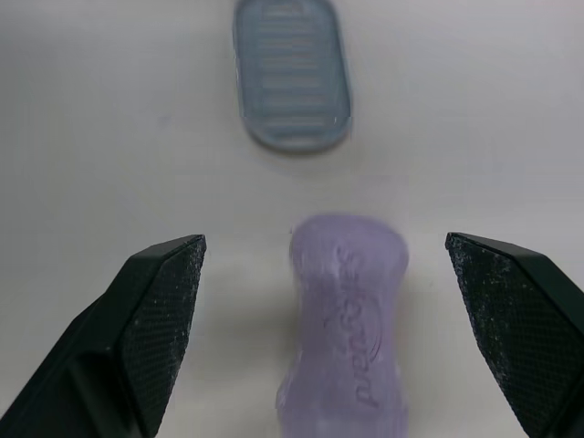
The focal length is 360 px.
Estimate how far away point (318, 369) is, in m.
0.120
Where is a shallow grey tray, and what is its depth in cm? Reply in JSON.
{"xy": [295, 96], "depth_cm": 18.3}
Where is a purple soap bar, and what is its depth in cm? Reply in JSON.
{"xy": [339, 391], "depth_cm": 11.7}
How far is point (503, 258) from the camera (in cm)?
7.7
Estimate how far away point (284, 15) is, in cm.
19.5
